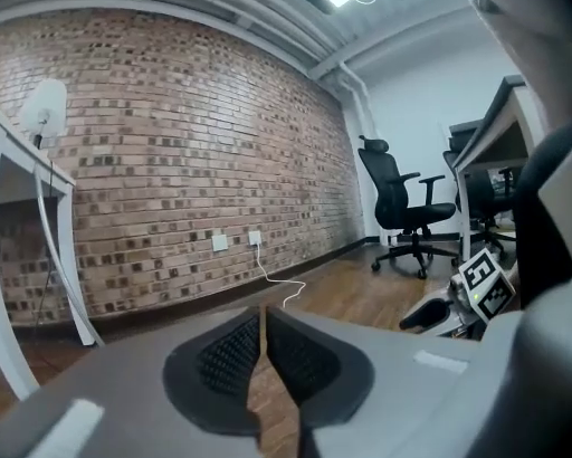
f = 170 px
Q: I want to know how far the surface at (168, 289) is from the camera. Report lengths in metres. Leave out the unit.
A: 0.72
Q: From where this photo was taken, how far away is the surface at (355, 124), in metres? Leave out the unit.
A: 2.38
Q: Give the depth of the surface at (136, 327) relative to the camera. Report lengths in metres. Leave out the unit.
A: 0.57
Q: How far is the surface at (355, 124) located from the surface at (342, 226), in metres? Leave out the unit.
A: 1.73
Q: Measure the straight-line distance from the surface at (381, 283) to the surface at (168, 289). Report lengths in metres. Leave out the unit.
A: 1.27
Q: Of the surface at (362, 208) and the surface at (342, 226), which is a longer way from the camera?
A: surface at (362, 208)
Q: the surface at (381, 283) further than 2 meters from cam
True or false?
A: false
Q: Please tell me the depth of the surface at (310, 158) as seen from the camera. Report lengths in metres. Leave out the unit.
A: 1.63
